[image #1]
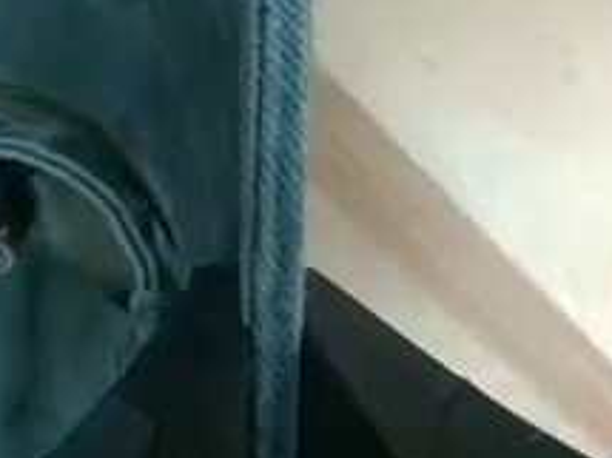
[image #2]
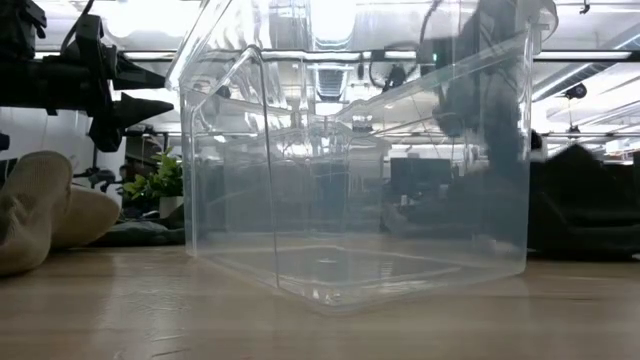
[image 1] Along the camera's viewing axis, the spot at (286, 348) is 95 millimetres out.
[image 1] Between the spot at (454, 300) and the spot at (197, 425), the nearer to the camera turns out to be the spot at (197, 425).
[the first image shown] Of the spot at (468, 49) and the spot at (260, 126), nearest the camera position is the spot at (260, 126).
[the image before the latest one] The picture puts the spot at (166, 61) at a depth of 163 millimetres.
